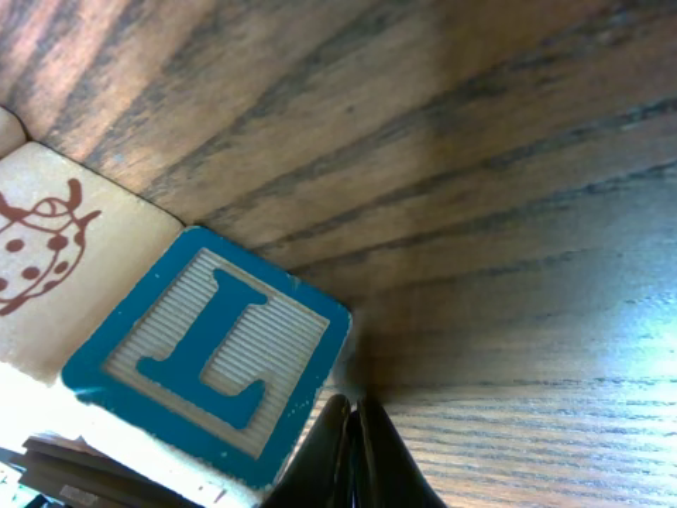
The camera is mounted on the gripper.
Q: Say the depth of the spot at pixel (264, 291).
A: 7.3 centimeters from the camera.
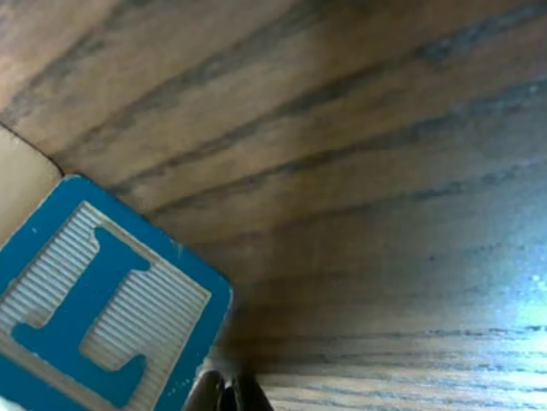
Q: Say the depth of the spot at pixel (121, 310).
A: 5.9 centimeters from the camera.
